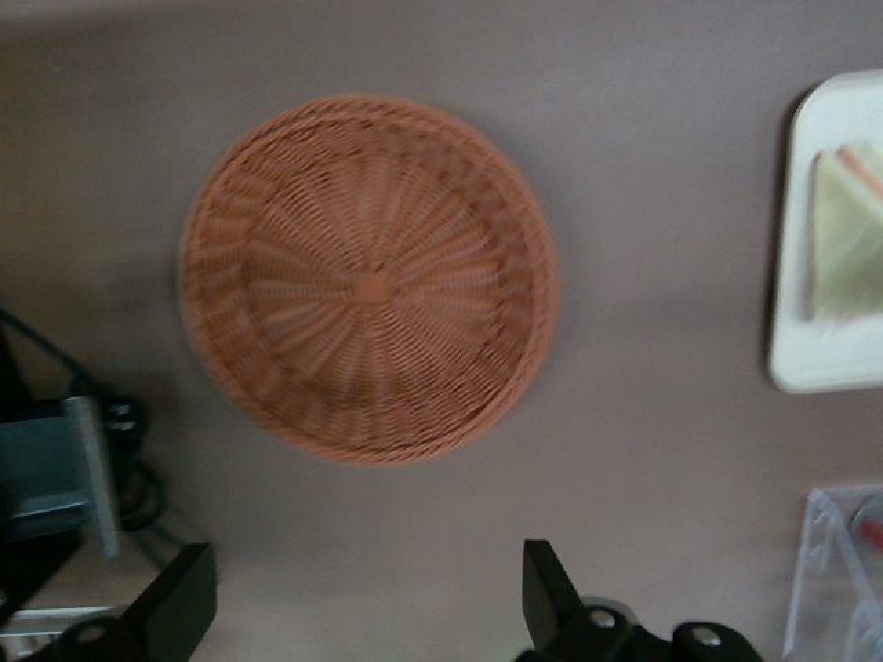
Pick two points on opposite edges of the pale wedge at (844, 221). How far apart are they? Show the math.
True span ≈ 15.1 cm
Edge pixels: (844, 146), (844, 322)
Span in the image = 322 - 146 = 176 px
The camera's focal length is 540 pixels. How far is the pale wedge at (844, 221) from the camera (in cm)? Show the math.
Distance = focal length * true span / span in the image = 540 * 15.1 / 176 = 46.3 cm
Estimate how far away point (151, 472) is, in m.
0.52
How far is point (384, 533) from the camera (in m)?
0.55
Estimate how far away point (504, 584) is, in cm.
56.7
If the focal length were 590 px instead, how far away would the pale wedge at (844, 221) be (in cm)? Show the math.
Distance = focal length * true span / span in the image = 590 * 15.1 / 176 = 50.6 cm
